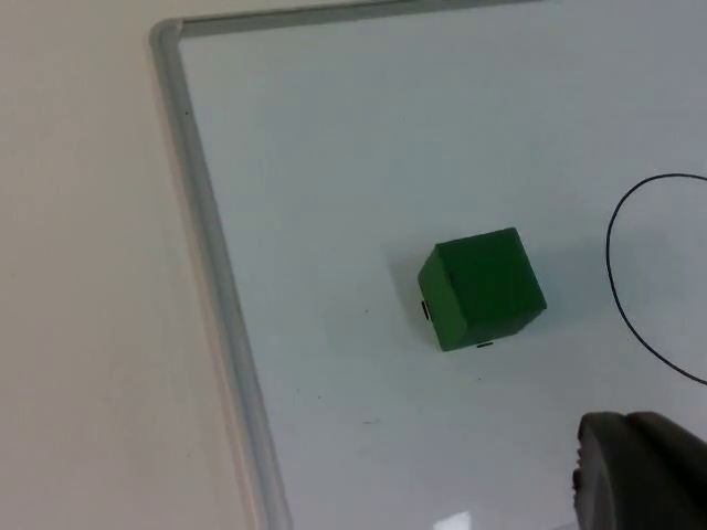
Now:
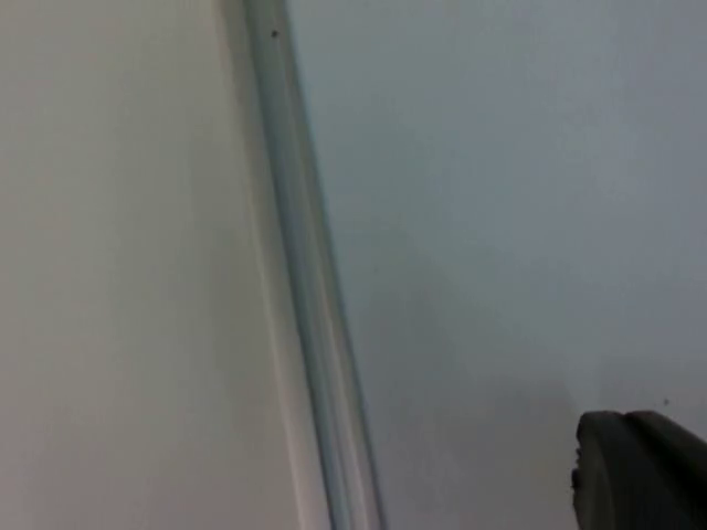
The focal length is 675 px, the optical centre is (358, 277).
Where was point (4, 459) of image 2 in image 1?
[70, 277]
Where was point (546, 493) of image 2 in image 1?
[295, 287]
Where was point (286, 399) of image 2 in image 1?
[195, 257]
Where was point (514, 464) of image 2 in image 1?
[284, 278]
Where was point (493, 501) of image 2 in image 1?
[276, 290]
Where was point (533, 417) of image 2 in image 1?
[291, 263]
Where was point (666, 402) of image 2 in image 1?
[337, 258]
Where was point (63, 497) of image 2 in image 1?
[99, 291]
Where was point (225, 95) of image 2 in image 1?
[166, 141]
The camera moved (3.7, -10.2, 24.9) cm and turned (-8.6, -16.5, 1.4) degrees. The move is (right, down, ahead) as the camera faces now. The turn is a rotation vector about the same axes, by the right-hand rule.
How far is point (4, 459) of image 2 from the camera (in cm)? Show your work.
In image 1: (70, 277)
Lens distortion: small
With the camera's turn undone = (70, 277) rotated by (8.6, 16.5, -1.4) degrees = (277, 182)
Shift in y = 182 − 459 = -277 px
Pixels from centre = 182 − 277 = -95 px
Depth = (focal length × move down − pixels from centre × move ahead) / shift = (675 × (-10.2) − (-95) × 24.9) / (-277) = (-6885 − (-2365.5)) / (-277) = -4519.5 / (-277) = 16.3 cm
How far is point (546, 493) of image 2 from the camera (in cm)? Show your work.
In image 1: (295, 287)
Lens distortion: small
With the camera's turn undone = (295, 287) rotated by (8.6, 16.5, -1.4) degrees = (491, 183)
Shift in y = 183 − 493 = -310 px
Pixels from centre = 183 − 277 = -94 px
Depth = (focal length × move down − pixels from centre × move ahead) / shift = (675 × (-10.2) − (-94) × 24.9) / (-310) = (-6885 − (-2340.6)) / (-310) = -4544.4 / (-310) = 14.7 cm
